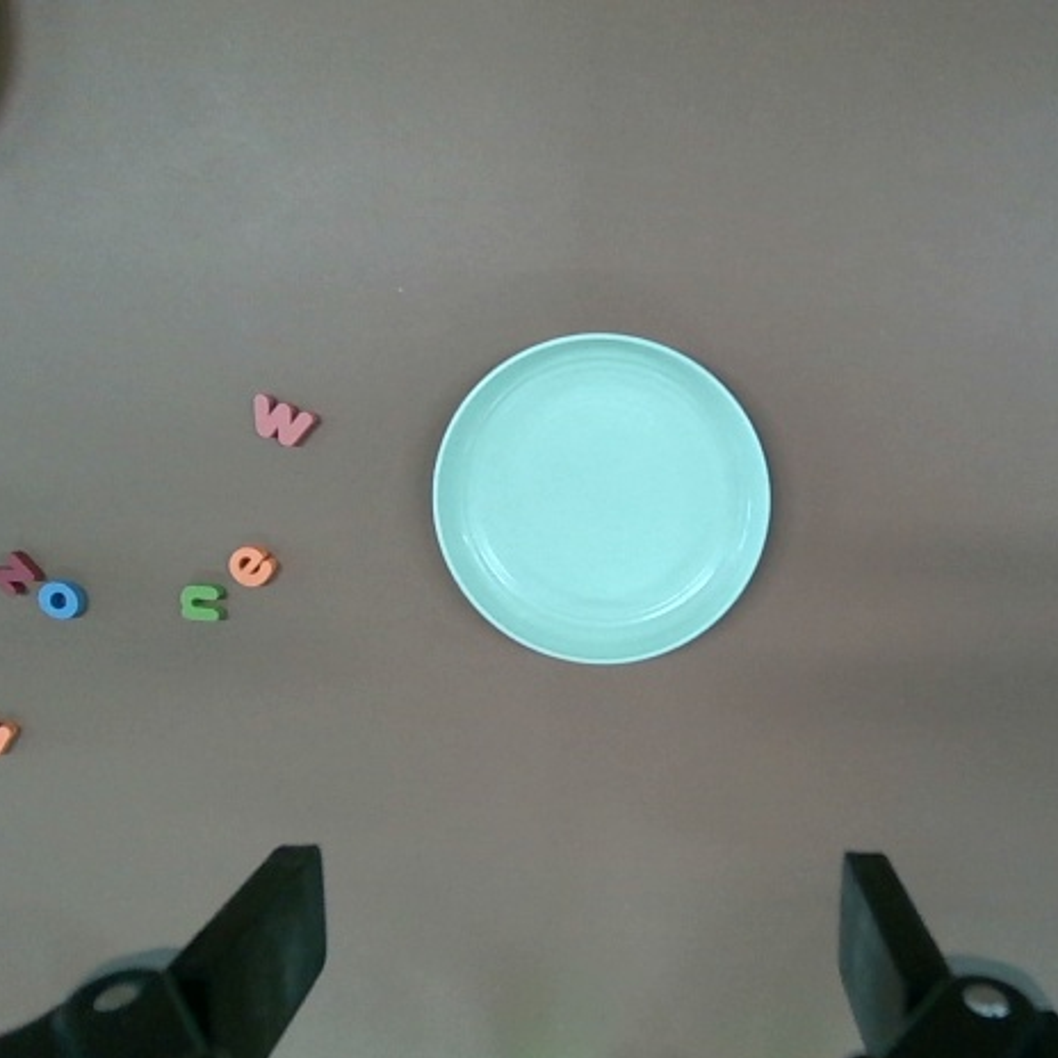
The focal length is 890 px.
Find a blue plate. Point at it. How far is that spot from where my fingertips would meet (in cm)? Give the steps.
Where the fingertips would meet: pixel (590, 872), depth ~ 16.4 cm
Blue plate: pixel (600, 468), depth ~ 53.4 cm
Ahead = object depth - fingertip depth = 53.4 - 16.4 = 37.0 cm
Right of the fingertips ~ -1.8 cm
Down from the fingertips ~ -10.9 cm
Distance = sqrt(ahead**2 + right**2 + down**2) = sqrt(37.0**2 + (-1.8)**2 + (-10.9)**2) = 38.6 cm
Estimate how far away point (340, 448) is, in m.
0.540
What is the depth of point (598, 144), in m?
0.496
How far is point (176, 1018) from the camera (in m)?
0.105
